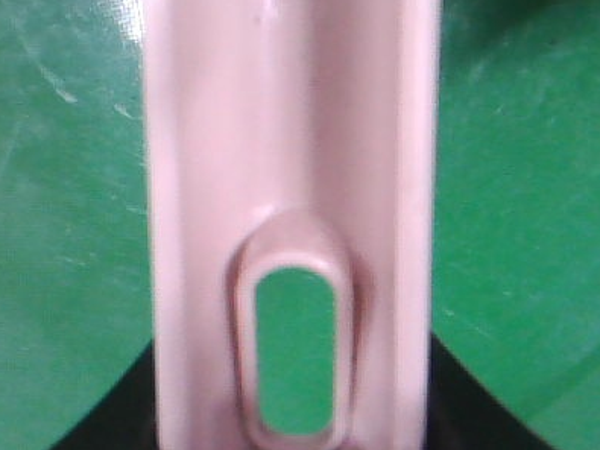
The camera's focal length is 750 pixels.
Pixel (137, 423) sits 0.086 m from the camera.
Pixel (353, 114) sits 0.105 m from the camera.
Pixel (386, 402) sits 0.090 m from the camera.
